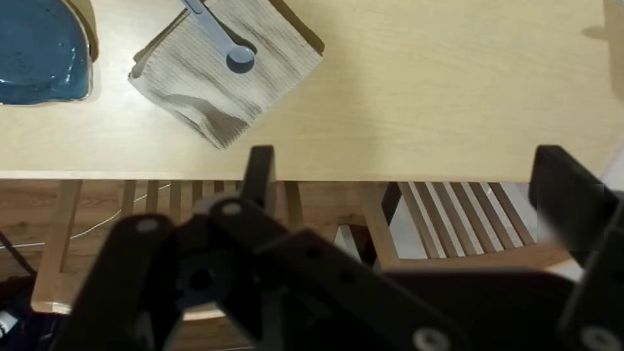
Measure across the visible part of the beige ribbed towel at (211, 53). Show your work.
Actual size ≈ 18.5 cm
Endpoints: (178, 17), (264, 111)
Apparent size = √((264 − 178)² + (111 − 17)²) = 127 px
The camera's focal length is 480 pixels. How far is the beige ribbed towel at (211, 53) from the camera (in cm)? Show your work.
Depth = focal length × actual size / apparent size = 480 × 18.5 / 127 = 69.9 cm
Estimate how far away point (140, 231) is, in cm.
10.4
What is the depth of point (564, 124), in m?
0.903
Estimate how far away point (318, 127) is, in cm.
78.3
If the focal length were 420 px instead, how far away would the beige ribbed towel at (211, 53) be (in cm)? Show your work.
Depth = focal length × actual size / apparent size = 420 × 18.5 / 127 = 61.2 cm
